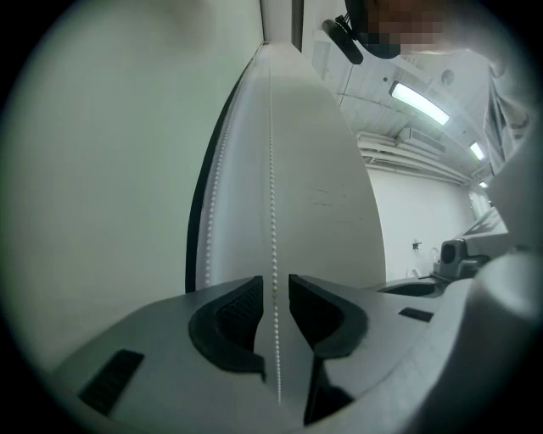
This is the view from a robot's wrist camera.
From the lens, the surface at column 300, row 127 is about 7.1 inches away.
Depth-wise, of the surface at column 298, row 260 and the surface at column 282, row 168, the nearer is the surface at column 298, row 260.
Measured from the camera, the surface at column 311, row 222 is 5.6 inches away.
